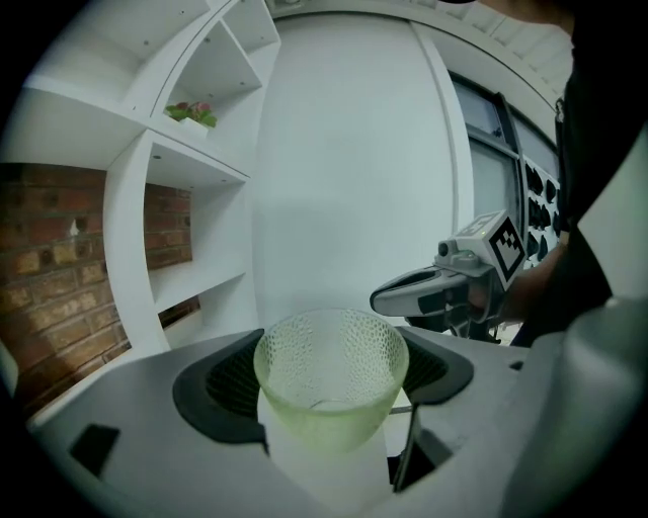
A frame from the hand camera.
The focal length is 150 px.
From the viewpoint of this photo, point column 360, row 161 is 50 cm away.
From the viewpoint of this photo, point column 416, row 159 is 48 cm away.
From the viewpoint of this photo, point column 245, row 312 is 42 cm away.
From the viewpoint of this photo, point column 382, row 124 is 47 cm away.
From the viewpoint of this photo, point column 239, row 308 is 42 cm away.
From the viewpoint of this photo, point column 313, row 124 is 48 cm away.
